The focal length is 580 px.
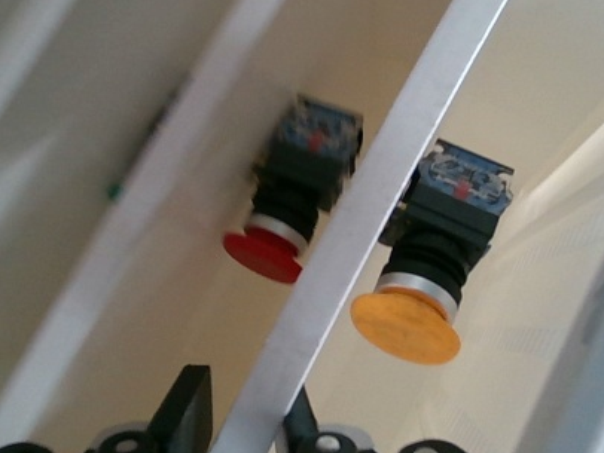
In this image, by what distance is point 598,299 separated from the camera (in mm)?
159

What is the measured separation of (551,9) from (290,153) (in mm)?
119

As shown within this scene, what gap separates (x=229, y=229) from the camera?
24.5cm

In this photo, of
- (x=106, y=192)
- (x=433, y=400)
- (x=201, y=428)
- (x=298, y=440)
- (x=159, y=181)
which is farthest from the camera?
(x=433, y=400)

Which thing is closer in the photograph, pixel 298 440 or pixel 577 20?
pixel 298 440

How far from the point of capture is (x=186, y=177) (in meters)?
0.186

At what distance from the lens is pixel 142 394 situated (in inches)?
9.15

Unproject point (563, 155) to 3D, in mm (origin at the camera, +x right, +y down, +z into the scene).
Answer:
(139, -38, 310)

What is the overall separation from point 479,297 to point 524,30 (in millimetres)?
155

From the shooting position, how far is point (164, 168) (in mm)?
177

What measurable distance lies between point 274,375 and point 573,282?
0.108m

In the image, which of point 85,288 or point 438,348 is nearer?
point 85,288

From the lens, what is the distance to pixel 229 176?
21.9 centimetres

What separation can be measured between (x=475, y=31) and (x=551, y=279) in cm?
11.2

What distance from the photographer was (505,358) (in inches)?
9.09

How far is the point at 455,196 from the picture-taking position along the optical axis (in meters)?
0.220

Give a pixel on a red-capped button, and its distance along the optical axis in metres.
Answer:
(267, 250), 0.234 metres

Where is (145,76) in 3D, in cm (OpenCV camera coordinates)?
(-7.2, -6.9, 25.7)
